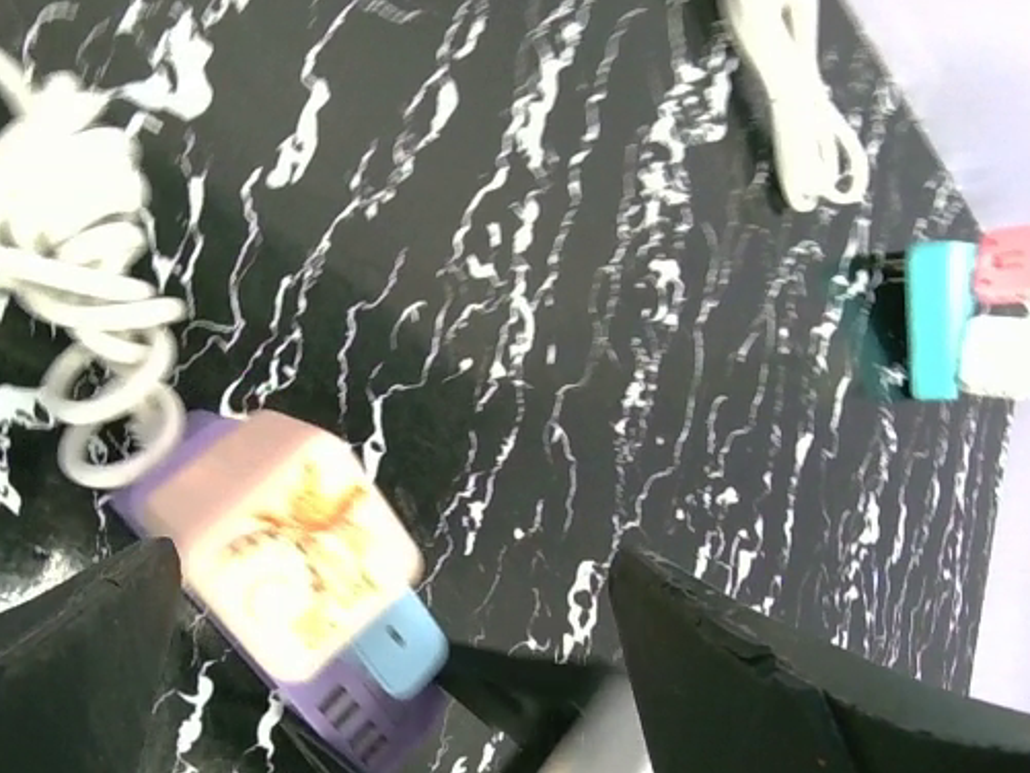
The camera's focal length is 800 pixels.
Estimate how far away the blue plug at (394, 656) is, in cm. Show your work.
True span ≈ 2.8 cm
Endpoints: (371, 676), (437, 623)
Span in pixels = sqrt((437 - 371)^2 + (676 - 623)^2) = 85 px
Depth = focal length * true span / span in pixels = 800 * 2.8 / 85 = 26.4 cm
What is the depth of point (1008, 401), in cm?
83.0
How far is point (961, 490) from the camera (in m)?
0.75
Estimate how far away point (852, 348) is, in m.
0.62
